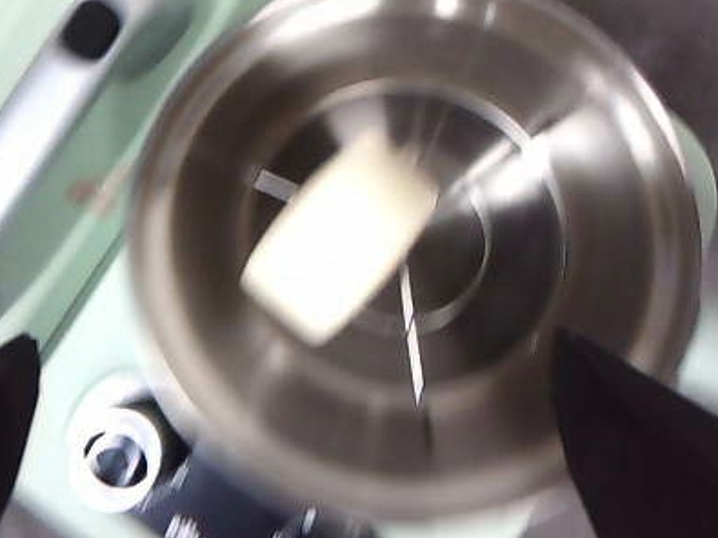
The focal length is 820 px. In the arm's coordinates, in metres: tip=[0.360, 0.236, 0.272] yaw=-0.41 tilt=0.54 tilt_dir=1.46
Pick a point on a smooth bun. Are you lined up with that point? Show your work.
Smooth bun: at (339, 233)
Where the gripper would land: (366, 319)
Gap right in the picture ≈ -0.006 m
Gap up in the picture ≈ 0.025 m
Picture right, in the arm's axes = (cos(yaw), sin(yaw)) = (cos(-0.41), sin(-0.41)) = (0.917, -0.399)
Picture up, in the arm's axes = (-sin(yaw), cos(yaw)) = (0.399, 0.917)
Move = gap right × picture right + gap up × picture up = -0.006 × (0.917, -0.399) + 0.025 × (0.399, 0.917) = (0.004, 0.025) m
Goal = tip + move = (0.360, 0.236) + (0.004, 0.025) = (0.364, 0.261) m
Length of the move = √(0.004² + 0.025²) = 0.025 m
Lined up (within 0.02 m)? 0.025 ≥ 0.02, so no
